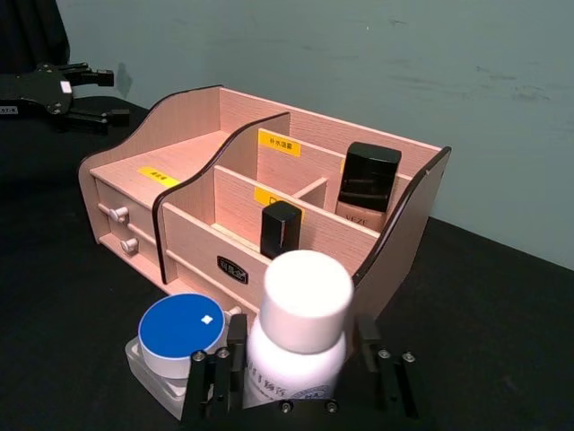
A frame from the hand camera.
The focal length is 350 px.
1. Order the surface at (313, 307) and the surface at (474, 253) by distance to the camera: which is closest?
the surface at (313, 307)
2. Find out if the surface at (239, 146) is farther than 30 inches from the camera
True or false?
false
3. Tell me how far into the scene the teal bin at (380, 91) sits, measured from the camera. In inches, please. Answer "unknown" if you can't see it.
unknown
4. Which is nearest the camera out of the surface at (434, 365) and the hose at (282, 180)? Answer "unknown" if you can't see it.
unknown
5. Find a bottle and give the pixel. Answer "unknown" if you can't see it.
(300, 328)
